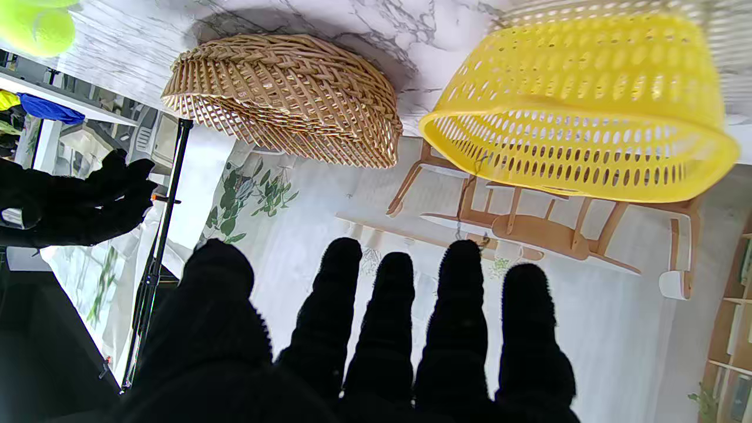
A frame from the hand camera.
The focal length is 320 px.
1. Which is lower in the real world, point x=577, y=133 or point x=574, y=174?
The one that's lower is point x=577, y=133.
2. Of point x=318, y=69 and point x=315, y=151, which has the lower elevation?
The one that's lower is point x=318, y=69.
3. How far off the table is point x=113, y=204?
Measured up from the table, point x=113, y=204 is at 7.6 in.
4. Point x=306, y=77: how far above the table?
Point x=306, y=77 is 1.7 in above the table.
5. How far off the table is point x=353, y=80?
Point x=353, y=80 is 1.2 in above the table.
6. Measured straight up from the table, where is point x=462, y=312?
Measured up from the table, point x=462, y=312 is at 6.5 in.
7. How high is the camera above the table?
The lens's height over the table is 5.6 in.
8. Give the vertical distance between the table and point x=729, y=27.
Measured up from the table, point x=729, y=27 is at 0.0 in.
